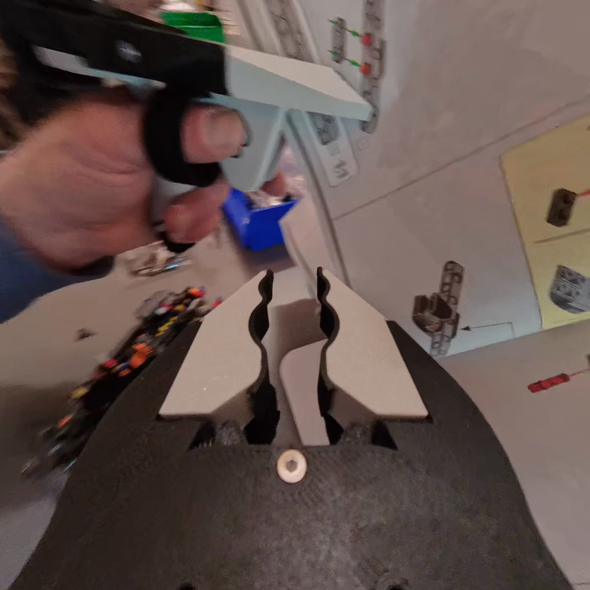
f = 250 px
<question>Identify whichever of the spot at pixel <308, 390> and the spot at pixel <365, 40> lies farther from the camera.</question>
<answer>The spot at pixel <308, 390></answer>
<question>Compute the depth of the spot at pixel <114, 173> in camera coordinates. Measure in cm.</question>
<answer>12.7 cm</answer>
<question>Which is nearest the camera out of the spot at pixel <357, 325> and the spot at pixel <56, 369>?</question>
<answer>The spot at pixel <357, 325></answer>
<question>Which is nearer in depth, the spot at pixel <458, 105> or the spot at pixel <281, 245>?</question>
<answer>The spot at pixel <458, 105></answer>
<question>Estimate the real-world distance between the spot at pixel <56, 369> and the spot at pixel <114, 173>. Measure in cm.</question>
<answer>31.7 cm</answer>
